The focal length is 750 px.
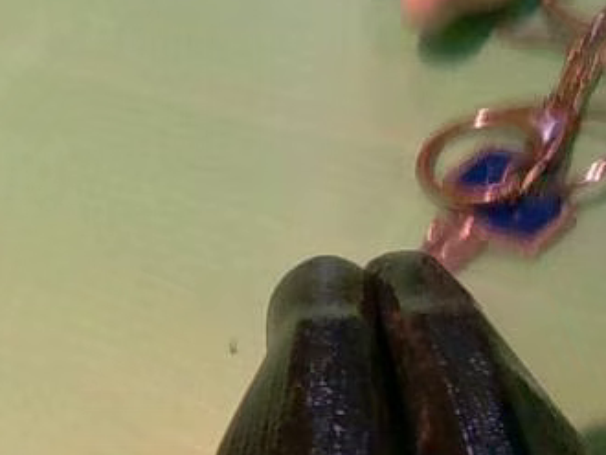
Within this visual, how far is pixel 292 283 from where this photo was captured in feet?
0.347

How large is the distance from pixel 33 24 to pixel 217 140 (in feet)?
0.198

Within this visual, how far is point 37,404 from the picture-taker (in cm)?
11.5

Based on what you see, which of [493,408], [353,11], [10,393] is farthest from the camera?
[353,11]

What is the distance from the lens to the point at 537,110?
5.23 inches

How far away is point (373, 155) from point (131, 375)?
0.057 m

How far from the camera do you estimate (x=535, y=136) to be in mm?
130

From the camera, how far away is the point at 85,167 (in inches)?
5.61

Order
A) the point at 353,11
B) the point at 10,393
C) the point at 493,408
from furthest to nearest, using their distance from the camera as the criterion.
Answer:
the point at 353,11
the point at 10,393
the point at 493,408

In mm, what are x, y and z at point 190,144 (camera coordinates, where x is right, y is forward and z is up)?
(-22, 142, 16)

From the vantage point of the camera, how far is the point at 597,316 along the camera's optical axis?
111 mm

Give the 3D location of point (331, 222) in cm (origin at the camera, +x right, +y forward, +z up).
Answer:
(0.5, 12.7, 0.1)

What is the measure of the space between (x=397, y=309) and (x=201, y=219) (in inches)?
2.13

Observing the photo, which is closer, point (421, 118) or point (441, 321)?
point (441, 321)

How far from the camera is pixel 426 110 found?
0.138 meters

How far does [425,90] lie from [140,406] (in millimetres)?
78

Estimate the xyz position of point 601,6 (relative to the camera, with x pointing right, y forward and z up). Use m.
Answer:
(0.060, 0.147, 0.044)

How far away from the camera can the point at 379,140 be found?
136 millimetres

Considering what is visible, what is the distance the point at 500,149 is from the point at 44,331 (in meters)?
0.084

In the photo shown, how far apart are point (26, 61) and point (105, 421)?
8.8 centimetres

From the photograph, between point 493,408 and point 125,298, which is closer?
point 493,408

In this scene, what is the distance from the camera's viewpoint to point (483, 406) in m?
0.066
